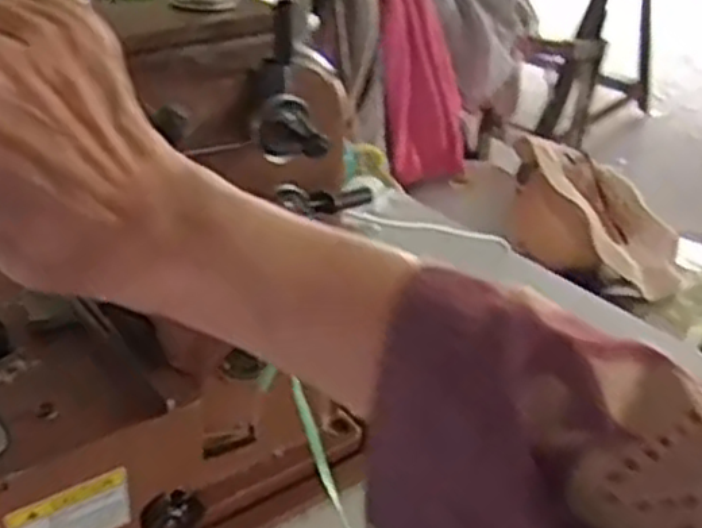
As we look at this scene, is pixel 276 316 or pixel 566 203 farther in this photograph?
pixel 566 203

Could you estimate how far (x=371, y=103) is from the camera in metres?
1.215

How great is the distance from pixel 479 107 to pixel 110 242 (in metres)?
1.109

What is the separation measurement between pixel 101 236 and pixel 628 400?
0.578 feet

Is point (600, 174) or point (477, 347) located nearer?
point (477, 347)

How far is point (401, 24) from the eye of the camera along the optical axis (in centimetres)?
120.7

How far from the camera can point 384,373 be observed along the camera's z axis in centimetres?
29.5

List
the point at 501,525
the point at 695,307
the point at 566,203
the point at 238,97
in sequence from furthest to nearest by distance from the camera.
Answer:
the point at 695,307
the point at 566,203
the point at 238,97
the point at 501,525

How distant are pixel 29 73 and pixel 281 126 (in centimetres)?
17.4

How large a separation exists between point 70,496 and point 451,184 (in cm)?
92.3

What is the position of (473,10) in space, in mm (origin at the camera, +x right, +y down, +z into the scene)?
(174, -363, 1307)

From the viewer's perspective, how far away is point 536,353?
0.948 ft

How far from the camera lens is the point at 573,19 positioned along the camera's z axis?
9.118 feet

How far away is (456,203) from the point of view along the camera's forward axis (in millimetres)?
1285

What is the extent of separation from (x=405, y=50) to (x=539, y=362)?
979 millimetres

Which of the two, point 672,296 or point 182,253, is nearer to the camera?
point 182,253

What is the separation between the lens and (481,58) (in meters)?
1.305

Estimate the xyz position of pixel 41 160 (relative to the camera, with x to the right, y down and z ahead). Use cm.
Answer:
(-9.6, -3.2, 27.5)

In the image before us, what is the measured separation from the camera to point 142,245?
289 millimetres

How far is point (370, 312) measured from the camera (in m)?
0.297

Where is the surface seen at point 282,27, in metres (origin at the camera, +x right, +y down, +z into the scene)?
(-0.032, -0.109, 0.417)

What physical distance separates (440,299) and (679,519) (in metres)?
0.100

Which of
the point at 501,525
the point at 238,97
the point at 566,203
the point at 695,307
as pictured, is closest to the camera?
the point at 501,525
